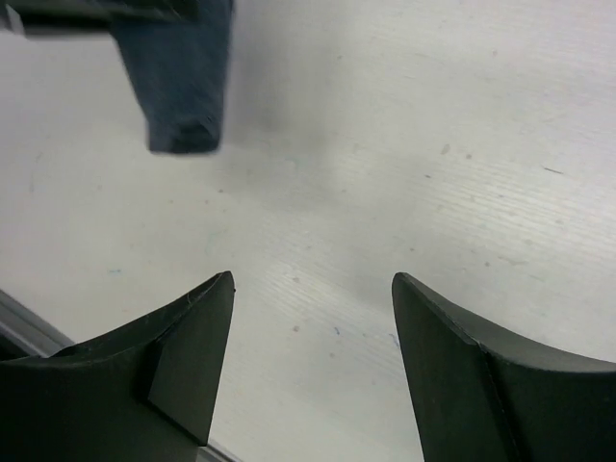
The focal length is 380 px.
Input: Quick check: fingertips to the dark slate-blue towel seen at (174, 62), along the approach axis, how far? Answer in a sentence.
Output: To be level with the dark slate-blue towel seen at (174, 62), the gripper must still advance 3.9 inches.
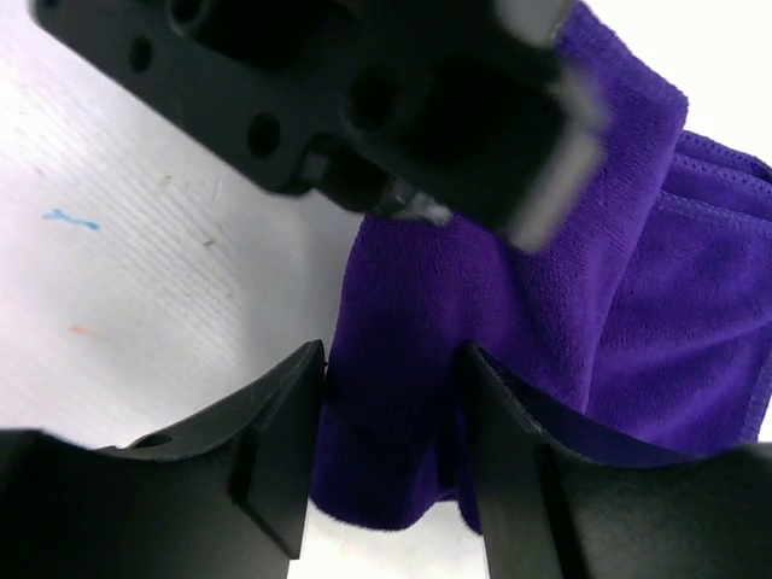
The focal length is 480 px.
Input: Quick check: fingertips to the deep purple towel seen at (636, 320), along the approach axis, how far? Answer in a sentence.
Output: To be level with the deep purple towel seen at (636, 320), the gripper must still advance 0.9 inches.
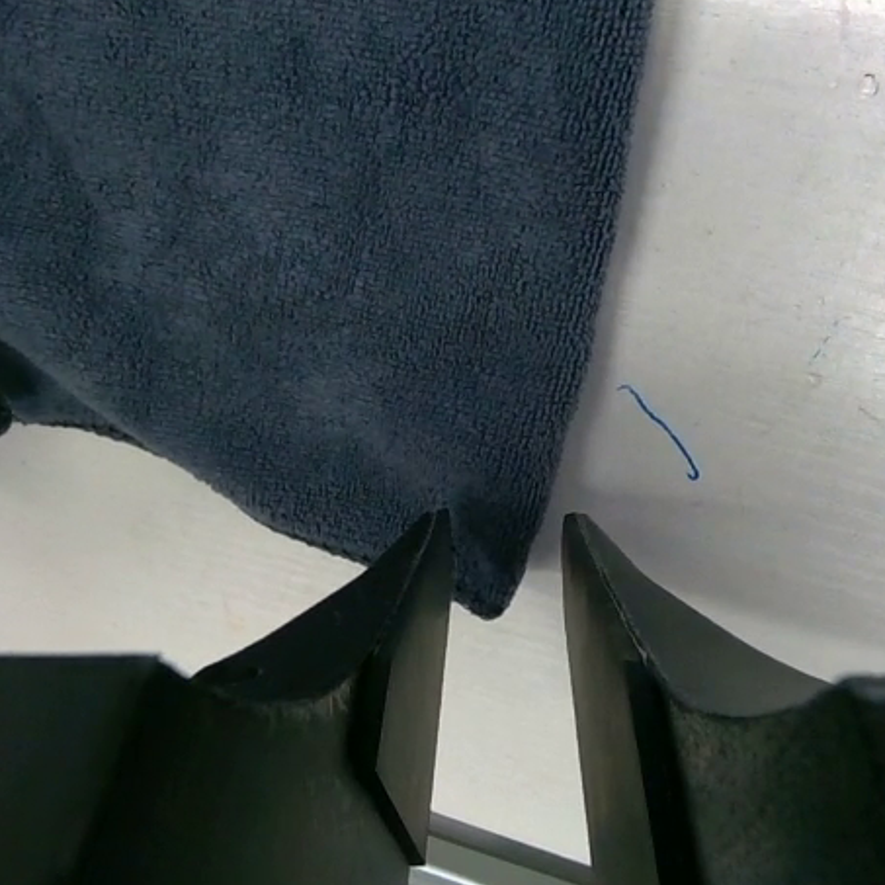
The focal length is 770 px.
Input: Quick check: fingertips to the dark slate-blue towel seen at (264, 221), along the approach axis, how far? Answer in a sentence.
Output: To be level with the dark slate-blue towel seen at (264, 221), the gripper must still advance 1.9 inches.
